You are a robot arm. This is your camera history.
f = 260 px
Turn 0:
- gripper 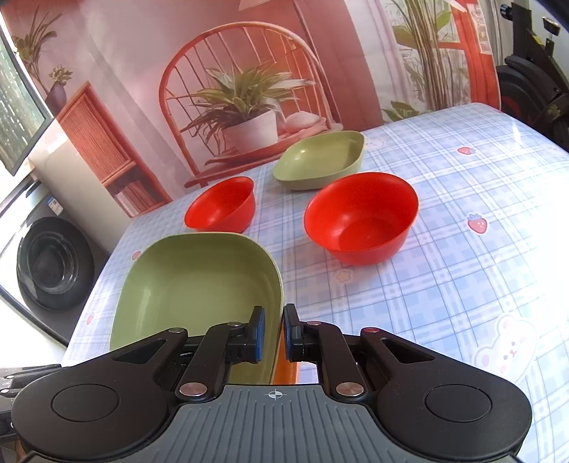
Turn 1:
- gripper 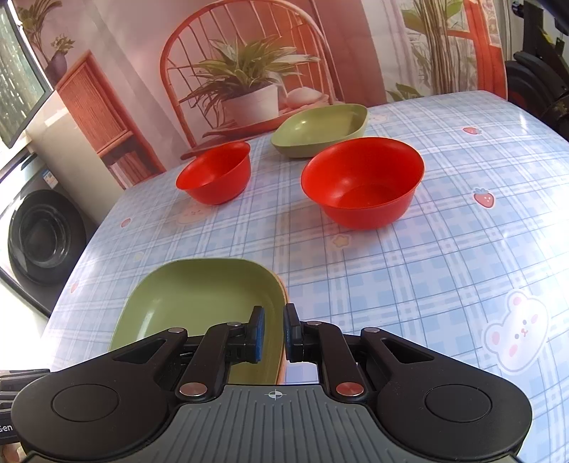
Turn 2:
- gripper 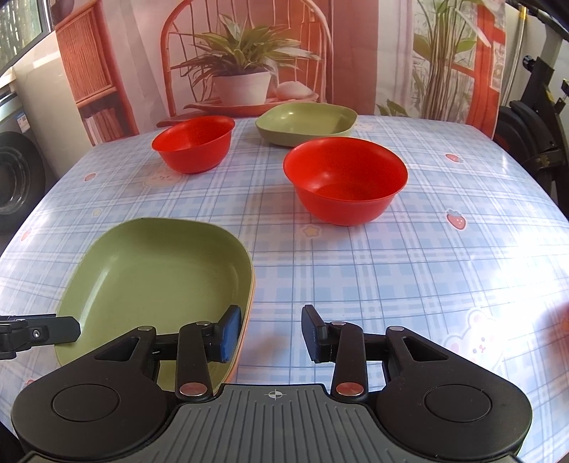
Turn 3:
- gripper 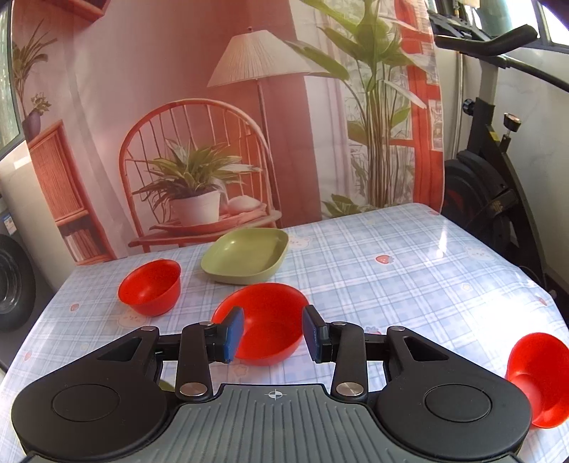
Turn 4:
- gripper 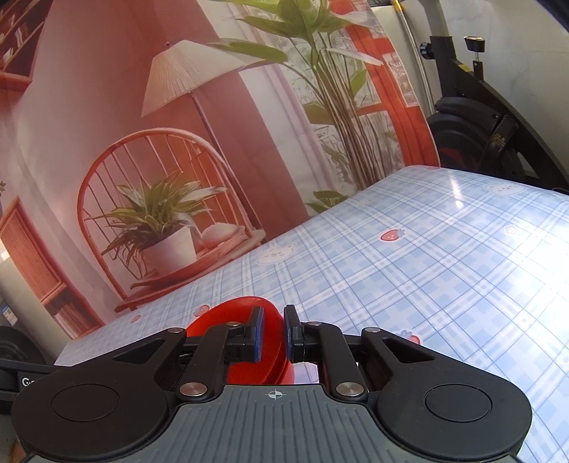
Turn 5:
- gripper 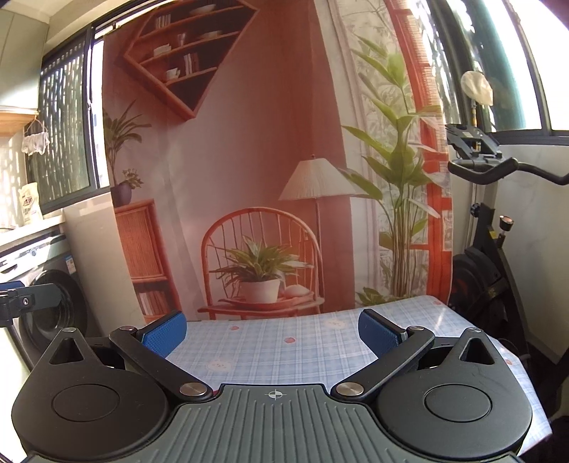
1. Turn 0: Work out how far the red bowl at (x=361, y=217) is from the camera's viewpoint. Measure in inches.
Around 11.8 inches
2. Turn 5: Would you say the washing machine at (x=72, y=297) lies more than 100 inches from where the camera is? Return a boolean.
False
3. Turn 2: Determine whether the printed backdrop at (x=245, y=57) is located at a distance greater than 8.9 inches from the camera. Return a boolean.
True
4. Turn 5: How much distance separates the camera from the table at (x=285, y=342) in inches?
Around 26.2 inches
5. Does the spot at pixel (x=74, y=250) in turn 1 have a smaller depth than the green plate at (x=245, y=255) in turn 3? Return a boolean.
False
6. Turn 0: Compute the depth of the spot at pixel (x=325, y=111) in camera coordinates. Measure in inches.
Around 23.6 inches
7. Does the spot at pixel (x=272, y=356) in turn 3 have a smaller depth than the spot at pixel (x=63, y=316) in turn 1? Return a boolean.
True
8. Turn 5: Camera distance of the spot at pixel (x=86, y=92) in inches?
Around 45.4 inches
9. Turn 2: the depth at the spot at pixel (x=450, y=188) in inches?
Around 11.0 inches
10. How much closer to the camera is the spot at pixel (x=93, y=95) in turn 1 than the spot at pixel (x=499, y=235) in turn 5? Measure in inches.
4.7 inches
